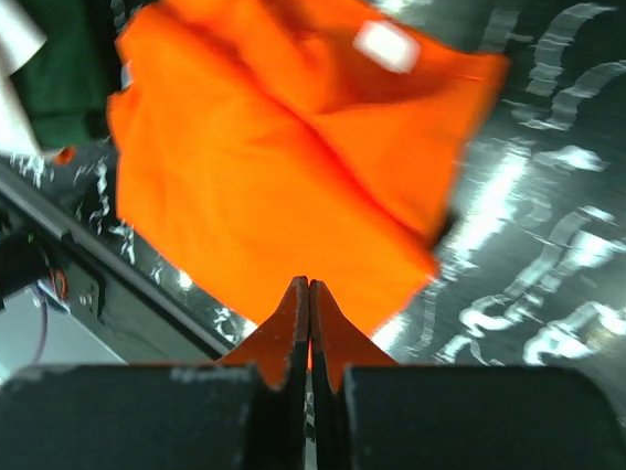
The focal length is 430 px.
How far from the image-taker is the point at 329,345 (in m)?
0.083

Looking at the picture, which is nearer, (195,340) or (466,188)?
(466,188)

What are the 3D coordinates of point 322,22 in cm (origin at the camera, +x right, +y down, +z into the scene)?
(0.5, -11.2, 22.6)

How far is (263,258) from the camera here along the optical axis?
0.279 meters

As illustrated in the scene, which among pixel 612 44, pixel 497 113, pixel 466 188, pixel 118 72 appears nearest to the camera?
pixel 612 44

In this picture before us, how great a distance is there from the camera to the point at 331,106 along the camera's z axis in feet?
0.644

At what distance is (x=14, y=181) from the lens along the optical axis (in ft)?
1.558

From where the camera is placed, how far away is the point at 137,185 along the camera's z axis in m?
0.316

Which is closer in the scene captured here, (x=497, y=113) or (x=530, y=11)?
(x=530, y=11)

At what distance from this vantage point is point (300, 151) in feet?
0.759

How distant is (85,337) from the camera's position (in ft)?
1.792

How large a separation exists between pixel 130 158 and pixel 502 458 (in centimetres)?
31.8

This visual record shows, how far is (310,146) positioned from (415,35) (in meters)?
0.074

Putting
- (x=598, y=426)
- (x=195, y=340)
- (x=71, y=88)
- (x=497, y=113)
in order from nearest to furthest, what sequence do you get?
1. (x=598, y=426)
2. (x=497, y=113)
3. (x=71, y=88)
4. (x=195, y=340)

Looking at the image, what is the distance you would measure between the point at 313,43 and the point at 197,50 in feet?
0.216

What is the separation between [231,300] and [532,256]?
200 mm

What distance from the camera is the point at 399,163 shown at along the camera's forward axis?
20.4 centimetres

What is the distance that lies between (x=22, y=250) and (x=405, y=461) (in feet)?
1.768

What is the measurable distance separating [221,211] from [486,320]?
17.9cm

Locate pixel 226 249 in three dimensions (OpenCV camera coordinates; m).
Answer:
(-0.058, 0.010, 0.293)

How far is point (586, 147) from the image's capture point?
0.644ft

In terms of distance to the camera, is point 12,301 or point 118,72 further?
point 12,301

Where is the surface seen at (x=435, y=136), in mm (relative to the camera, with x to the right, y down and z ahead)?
(57, -46, 199)
